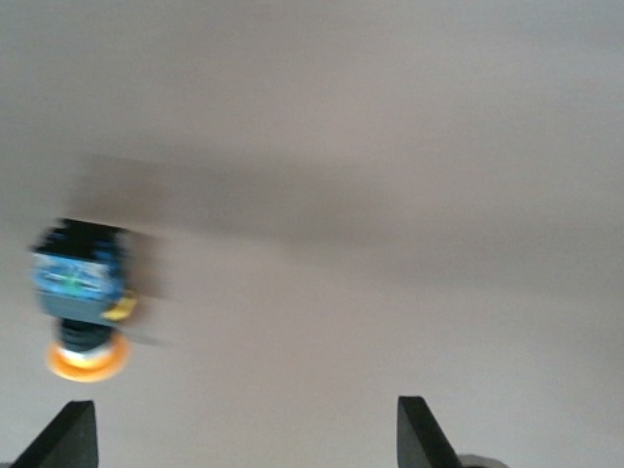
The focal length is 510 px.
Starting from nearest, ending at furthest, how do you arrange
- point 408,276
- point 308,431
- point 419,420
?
point 419,420
point 408,276
point 308,431

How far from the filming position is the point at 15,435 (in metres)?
0.353

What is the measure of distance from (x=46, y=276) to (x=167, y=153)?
0.081 meters

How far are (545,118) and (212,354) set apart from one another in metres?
0.204

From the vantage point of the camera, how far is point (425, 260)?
24.0 centimetres

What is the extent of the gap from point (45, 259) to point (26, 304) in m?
0.074

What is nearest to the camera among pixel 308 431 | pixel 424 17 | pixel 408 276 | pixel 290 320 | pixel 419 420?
pixel 419 420

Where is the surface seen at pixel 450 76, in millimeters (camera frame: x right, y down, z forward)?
(52, -59, 191)

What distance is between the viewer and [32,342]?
0.295 meters

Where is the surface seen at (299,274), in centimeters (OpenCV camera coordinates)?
(-0.6, 1.9, 25.0)

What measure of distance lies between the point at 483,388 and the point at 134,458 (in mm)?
241

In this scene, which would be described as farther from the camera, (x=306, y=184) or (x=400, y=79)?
(x=306, y=184)

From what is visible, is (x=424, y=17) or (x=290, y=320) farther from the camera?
(x=290, y=320)

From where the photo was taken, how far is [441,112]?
0.199m

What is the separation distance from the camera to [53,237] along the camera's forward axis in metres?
0.230

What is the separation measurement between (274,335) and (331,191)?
0.095m

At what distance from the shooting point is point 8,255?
25.8 centimetres

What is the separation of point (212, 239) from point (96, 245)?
2.10 inches

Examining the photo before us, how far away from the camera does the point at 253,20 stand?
0.183m

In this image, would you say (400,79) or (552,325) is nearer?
(400,79)

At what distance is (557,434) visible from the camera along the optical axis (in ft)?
0.996

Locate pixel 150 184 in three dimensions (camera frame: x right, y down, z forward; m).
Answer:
(-0.073, -0.022, 0.227)

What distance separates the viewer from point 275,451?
0.336 m
